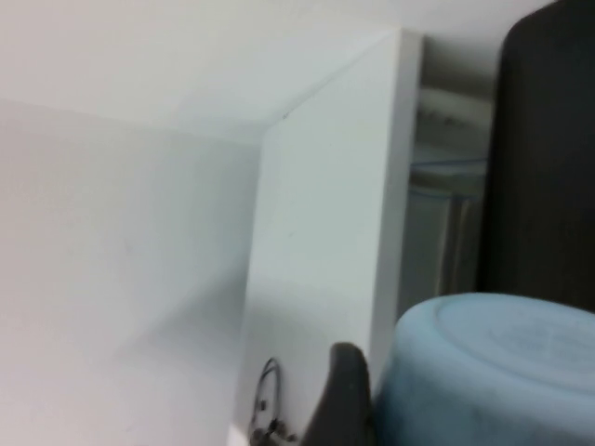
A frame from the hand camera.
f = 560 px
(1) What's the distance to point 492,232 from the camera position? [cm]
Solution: 59.4 centimetres.
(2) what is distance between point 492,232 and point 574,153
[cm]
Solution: 12.7 centimetres.
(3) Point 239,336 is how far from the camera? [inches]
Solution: 44.7 inches.
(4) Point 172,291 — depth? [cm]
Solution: 108.9 centimetres.
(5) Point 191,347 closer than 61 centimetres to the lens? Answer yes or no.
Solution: No.
